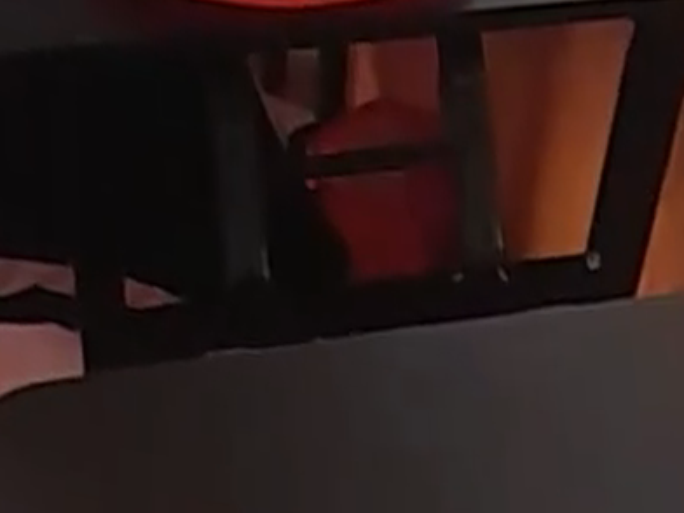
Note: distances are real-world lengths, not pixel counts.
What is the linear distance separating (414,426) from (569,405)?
68 mm

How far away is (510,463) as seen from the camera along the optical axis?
617mm

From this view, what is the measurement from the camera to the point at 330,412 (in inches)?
23.88

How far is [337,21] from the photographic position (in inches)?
31.07

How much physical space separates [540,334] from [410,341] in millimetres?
54

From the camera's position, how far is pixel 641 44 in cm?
84.6

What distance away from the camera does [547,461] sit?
2.021ft

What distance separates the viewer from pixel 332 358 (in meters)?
0.589

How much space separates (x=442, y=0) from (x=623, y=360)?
287 mm

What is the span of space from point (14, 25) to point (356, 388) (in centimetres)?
39.8

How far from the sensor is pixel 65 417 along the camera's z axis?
1.813 feet

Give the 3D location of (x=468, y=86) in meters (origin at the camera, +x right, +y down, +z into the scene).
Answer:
(0.087, -0.117, 0.963)

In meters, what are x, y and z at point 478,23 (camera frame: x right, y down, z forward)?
(0.078, -0.133, 0.802)

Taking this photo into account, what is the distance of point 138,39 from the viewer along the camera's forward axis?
33.68 inches

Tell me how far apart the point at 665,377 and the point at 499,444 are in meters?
0.078

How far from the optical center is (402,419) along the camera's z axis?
1.996 feet

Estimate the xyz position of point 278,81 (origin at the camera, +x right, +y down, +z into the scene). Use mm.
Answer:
(-96, -263, 2095)
